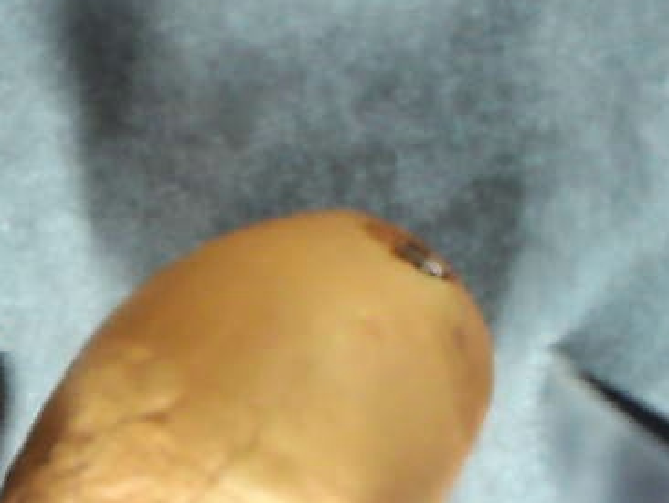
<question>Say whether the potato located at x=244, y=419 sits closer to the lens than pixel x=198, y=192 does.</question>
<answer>Yes</answer>
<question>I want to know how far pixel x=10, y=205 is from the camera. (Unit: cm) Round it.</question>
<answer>It's about 16 centimetres away.</answer>
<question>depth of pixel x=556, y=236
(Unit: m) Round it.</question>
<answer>Close to 0.13 metres.</answer>
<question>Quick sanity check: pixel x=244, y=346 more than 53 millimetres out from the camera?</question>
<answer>Yes</answer>
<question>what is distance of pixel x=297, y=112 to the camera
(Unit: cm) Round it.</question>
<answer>That's 13 centimetres.</answer>
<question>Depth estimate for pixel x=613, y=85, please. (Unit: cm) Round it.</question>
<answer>It's 12 centimetres away.</answer>
